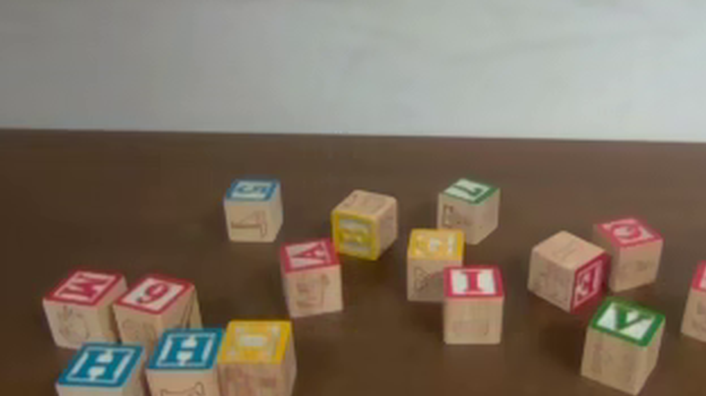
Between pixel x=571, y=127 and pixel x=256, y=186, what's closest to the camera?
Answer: It looks like pixel x=256, y=186 is nearer.
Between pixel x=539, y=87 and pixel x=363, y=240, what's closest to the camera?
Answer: It looks like pixel x=363, y=240 is nearer.
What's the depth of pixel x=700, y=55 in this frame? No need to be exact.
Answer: Roughly 23 inches.
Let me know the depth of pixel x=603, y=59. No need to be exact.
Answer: Somewhere near 23 inches.
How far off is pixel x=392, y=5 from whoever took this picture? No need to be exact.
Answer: 24 inches from the camera.
